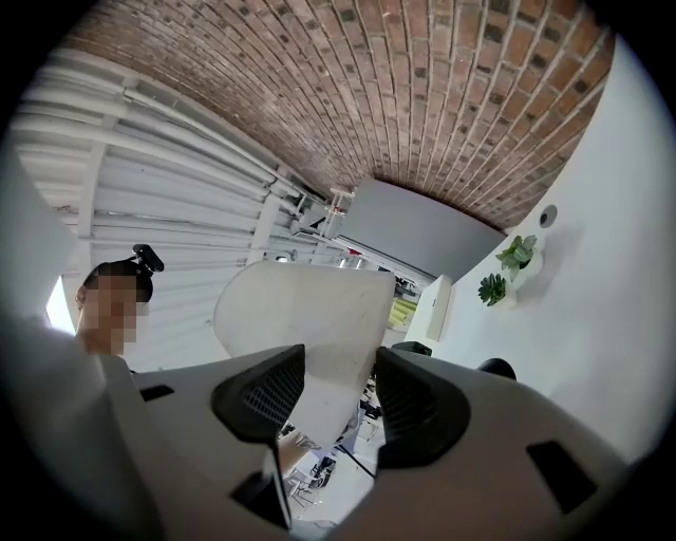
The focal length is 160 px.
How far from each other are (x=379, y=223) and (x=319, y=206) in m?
1.936

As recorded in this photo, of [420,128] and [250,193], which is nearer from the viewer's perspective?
[420,128]

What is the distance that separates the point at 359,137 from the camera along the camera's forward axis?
2.536 ft

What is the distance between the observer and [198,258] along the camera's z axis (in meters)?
1.566

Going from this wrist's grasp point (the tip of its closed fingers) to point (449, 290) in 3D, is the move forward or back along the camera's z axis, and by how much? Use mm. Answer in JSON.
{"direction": "forward", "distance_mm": 536}

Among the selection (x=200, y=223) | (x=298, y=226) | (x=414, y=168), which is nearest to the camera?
(x=414, y=168)

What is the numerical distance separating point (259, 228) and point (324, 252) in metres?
2.382

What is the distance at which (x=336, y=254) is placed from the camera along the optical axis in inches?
186.90

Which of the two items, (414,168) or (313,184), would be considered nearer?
(414,168)

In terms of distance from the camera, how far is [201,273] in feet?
5.503

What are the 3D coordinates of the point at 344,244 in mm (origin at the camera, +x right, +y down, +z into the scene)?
(43, -186, 1252)

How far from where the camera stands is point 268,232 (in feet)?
7.422

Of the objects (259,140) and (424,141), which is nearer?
(424,141)

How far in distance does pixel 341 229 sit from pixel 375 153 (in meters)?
0.593

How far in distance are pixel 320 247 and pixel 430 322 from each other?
3846 mm

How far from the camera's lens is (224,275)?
2.051 m

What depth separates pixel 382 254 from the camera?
1125mm

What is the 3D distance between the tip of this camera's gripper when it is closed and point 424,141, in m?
0.904

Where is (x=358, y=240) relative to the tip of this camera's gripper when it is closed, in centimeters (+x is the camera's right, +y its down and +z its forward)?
(15.1, -26.0, 107.1)

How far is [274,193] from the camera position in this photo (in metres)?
1.714

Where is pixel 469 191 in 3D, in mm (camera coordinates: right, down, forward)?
(794, -466, 754)

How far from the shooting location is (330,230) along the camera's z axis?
6.372 ft

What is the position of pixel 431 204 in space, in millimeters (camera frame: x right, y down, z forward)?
(657, -453, 998)

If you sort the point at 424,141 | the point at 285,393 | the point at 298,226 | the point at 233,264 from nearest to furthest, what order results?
the point at 285,393 → the point at 424,141 → the point at 233,264 → the point at 298,226

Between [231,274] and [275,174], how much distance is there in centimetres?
159.9

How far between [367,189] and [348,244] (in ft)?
1.494

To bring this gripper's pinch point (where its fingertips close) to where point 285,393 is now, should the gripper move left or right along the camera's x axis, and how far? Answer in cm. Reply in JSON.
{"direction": "left", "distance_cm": 2.4}
